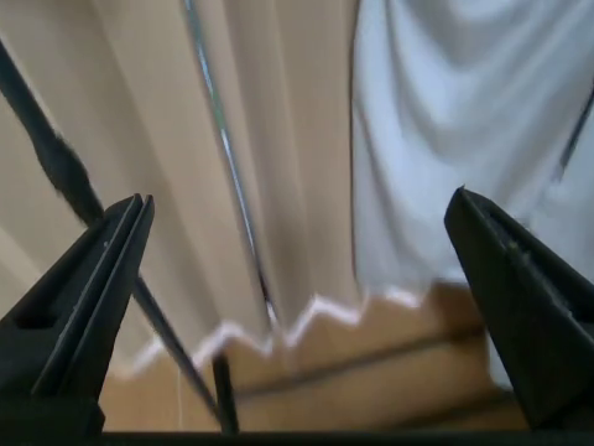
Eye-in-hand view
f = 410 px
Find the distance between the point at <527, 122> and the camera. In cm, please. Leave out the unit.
39.1

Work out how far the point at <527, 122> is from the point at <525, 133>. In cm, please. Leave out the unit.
1.1

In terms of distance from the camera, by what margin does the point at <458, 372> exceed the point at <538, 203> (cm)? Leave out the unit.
54.2

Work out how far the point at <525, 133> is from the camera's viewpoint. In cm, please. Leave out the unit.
39.7

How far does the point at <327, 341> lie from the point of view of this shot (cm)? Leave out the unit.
103.6

